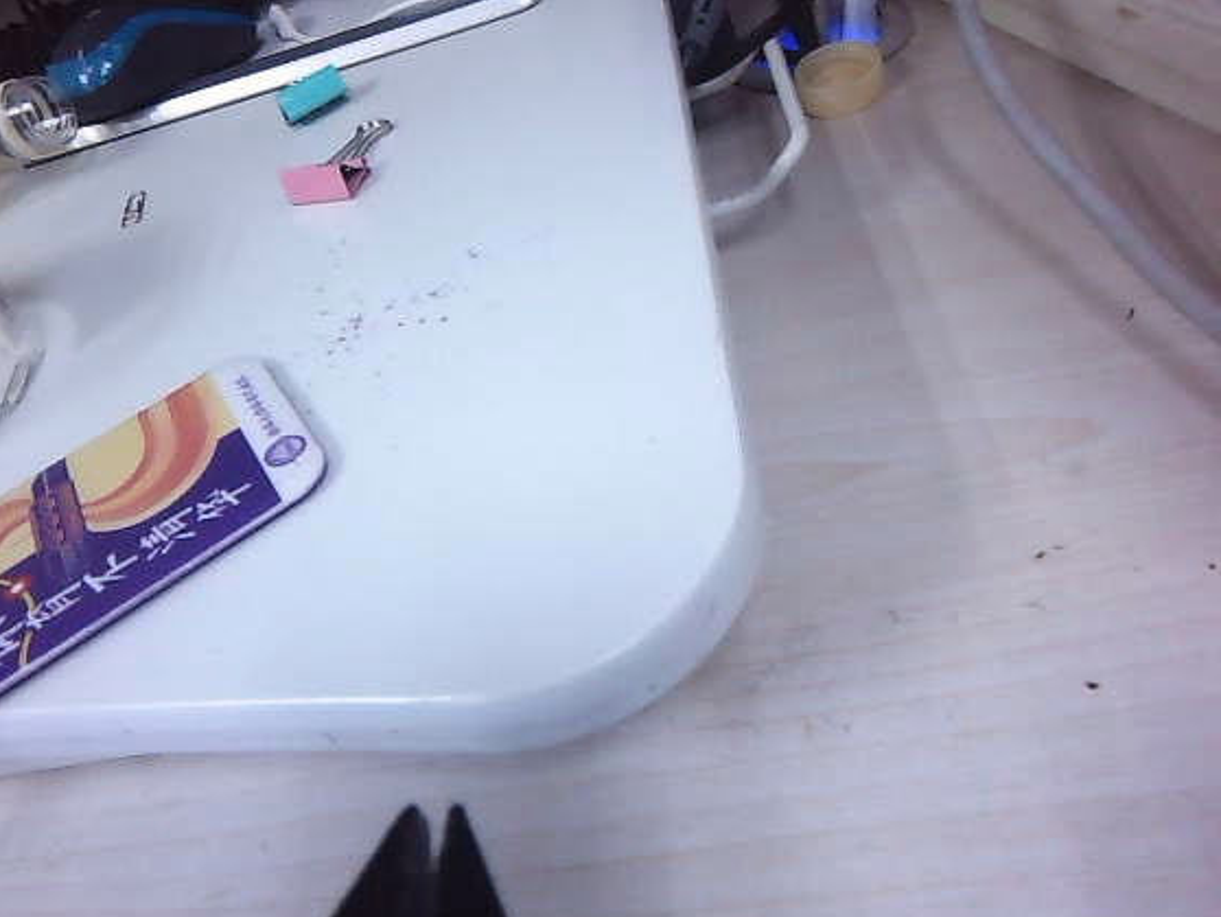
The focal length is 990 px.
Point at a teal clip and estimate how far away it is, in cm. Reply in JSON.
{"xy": [314, 95], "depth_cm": 38.1}
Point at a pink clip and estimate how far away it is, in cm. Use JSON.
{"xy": [327, 178], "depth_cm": 32.7}
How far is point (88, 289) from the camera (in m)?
0.344
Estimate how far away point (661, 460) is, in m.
0.198
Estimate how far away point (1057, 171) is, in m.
0.287
